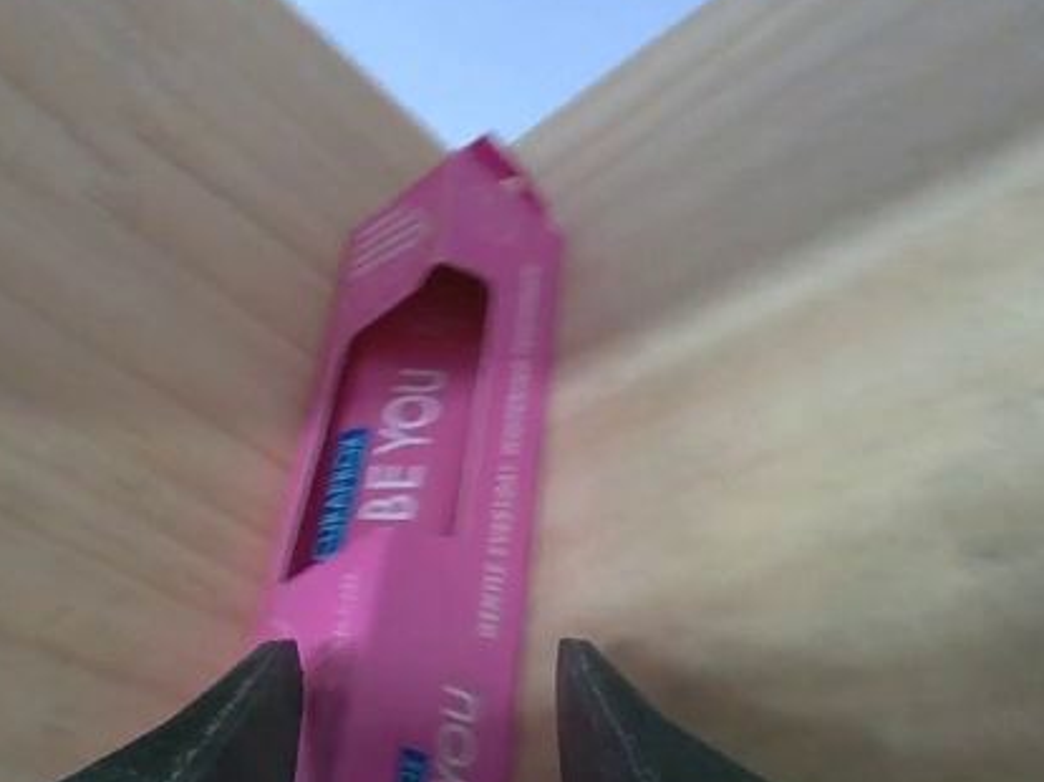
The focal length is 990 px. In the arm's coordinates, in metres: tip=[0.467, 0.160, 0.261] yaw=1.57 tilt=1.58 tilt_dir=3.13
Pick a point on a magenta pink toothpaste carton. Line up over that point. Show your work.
Magenta pink toothpaste carton: pixel (404, 548)
Where the gripper would land: (538, 727)
Error right in the image: about -0.003 m
Error up in the image: about 0.023 m
Image right, in the arm's axes = (cos(yaw), sin(yaw)) = (cos(1.57), sin(1.57)) = (0.001, 1.000)
Image up, in the arm's axes = (-sin(yaw), cos(yaw)) = (-1.000, 0.001)
Move = error right * image right + error up * image up = -0.003 * (0.001, 1.000) + 0.023 * (-1.000, 0.001) = (-0.023, -0.003) m
Target = tip + move = (0.467, 0.160) + (-0.023, -0.003) = (0.444, 0.157) m
Distance to move = sqrt((-0.023)^2 + (-0.003)^2) = 0.023 m
Lined up before the move (within 0.02 m)? 0.023 >= 0.02, so no
